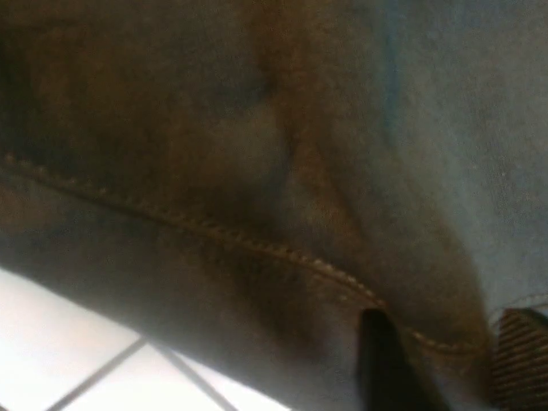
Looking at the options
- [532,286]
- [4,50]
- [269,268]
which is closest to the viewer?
[4,50]

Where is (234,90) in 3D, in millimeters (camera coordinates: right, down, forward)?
(-8, -23, 106)

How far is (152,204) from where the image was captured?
0.108 m

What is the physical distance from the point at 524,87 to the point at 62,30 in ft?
0.327

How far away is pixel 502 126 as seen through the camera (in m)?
0.123

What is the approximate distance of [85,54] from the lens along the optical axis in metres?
0.098

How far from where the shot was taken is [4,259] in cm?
10.3

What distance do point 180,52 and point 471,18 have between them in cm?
6.3

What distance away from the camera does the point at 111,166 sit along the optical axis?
105mm

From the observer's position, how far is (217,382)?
0.134 metres

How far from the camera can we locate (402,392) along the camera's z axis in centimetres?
8.4

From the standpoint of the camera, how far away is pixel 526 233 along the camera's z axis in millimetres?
133

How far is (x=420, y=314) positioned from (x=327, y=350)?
0.081 ft

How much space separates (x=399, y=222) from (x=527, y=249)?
4.0cm

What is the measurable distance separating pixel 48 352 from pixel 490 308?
10.9 centimetres

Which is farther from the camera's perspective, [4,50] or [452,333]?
[452,333]

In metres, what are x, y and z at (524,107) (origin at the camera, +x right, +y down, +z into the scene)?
(0.058, -0.023, 0.122)

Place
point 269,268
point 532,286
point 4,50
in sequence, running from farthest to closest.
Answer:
1. point 532,286
2. point 269,268
3. point 4,50

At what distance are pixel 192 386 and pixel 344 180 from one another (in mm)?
66

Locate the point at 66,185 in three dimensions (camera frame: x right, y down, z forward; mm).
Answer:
(-41, -4, 102)

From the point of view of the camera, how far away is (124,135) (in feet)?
0.340

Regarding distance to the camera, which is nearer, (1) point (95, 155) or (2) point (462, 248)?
(1) point (95, 155)
